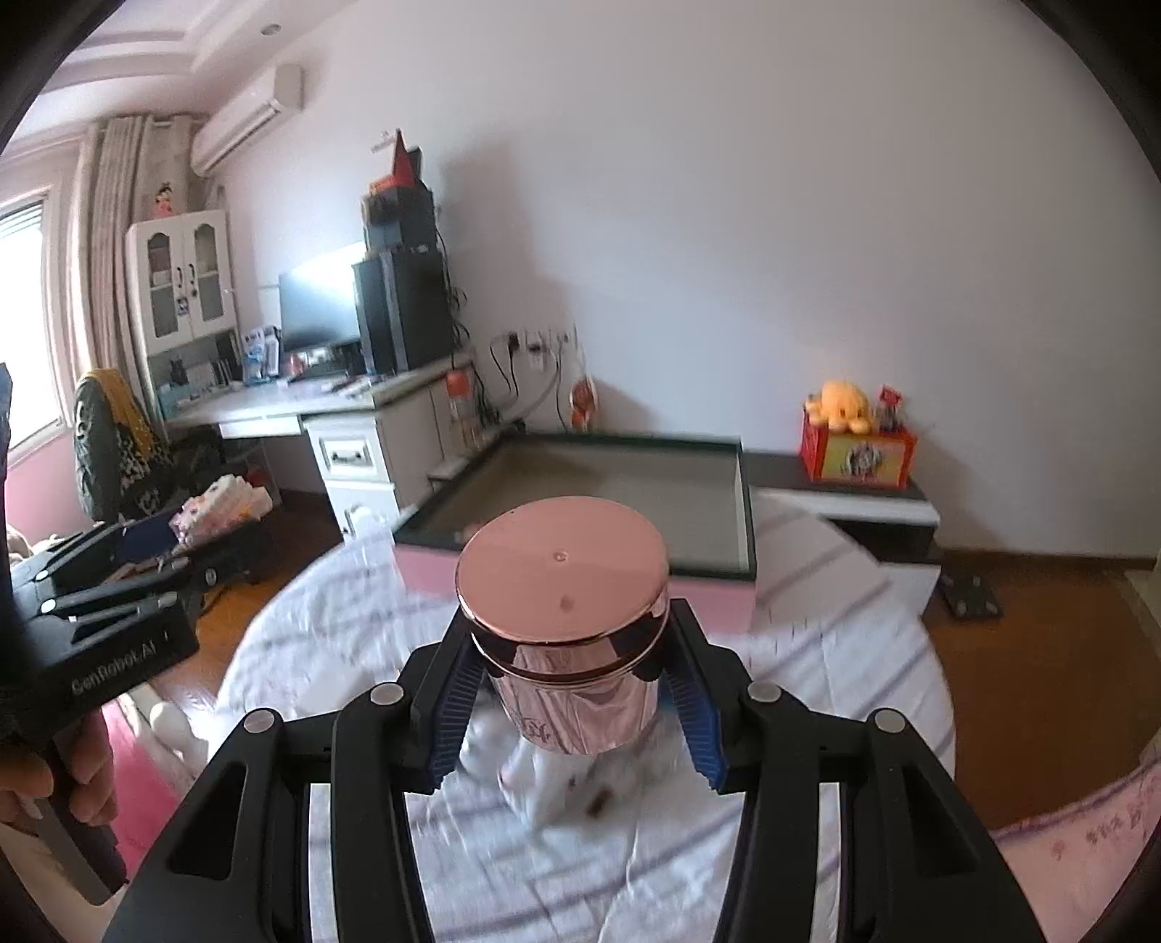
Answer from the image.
Input: As the camera sees it, how much left or right, up or down, and forward or back does the rose-gold jar @ x=562, y=594 need to travel to get to the striped bedcover @ x=638, y=872? A rough figure will do.
Output: Right: 3 cm; down: 16 cm; forward: 7 cm.
Input: Is the rose-gold jar broader than 5 cm? Return a boolean.
Output: False
